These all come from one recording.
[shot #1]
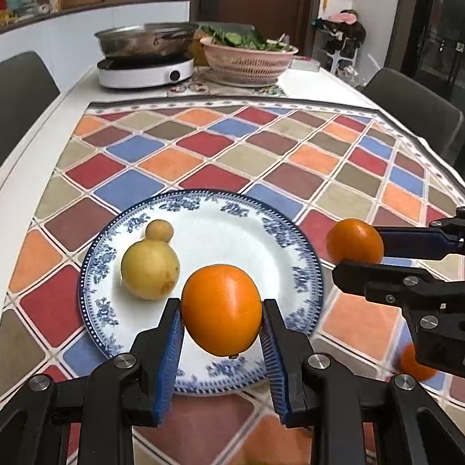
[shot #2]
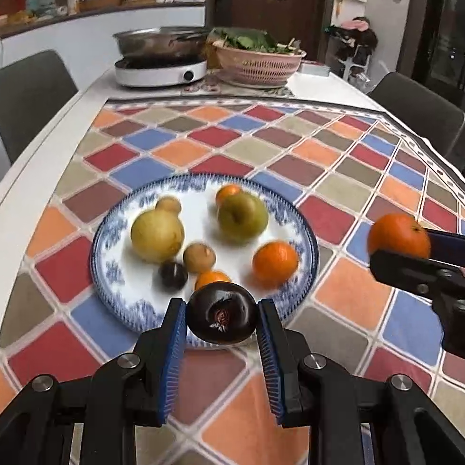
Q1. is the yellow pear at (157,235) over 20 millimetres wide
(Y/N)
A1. Y

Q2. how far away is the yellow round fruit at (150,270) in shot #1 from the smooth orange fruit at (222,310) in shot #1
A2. 120 millimetres

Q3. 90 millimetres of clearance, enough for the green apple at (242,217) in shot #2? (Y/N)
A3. Y

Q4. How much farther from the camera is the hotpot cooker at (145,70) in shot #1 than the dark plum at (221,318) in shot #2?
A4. 444 millimetres

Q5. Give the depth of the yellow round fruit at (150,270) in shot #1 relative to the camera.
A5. 213 millimetres

